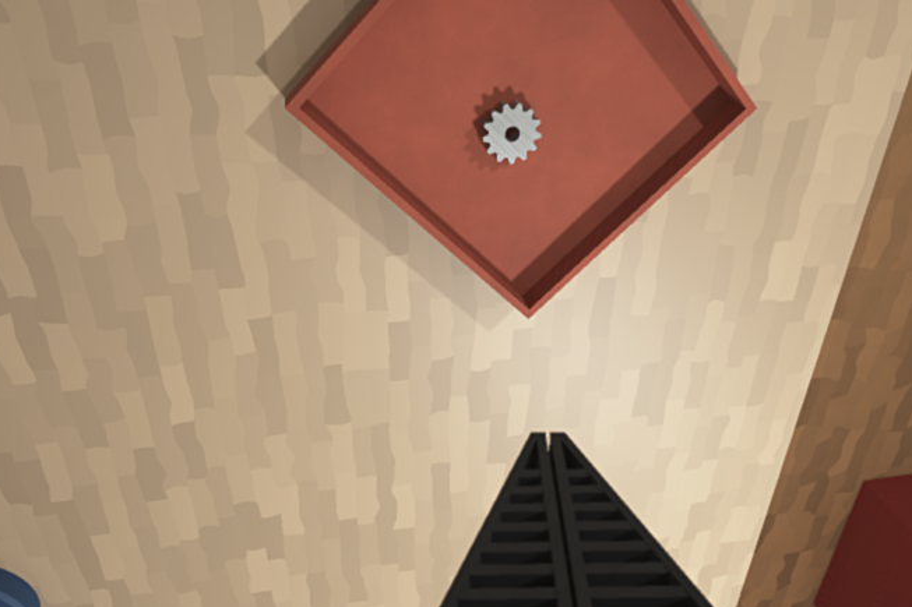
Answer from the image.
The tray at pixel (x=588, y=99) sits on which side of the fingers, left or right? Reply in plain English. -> Right, I think.
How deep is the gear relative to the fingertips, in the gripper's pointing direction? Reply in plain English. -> 30.3 centimeters forward.
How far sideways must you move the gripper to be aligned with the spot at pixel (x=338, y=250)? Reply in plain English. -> About 9.4 centimeters to the left, I think.
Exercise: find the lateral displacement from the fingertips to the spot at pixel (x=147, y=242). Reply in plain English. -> 19.4 centimeters to the left.
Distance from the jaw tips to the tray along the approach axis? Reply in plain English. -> The tray is 32.2 centimeters ahead.
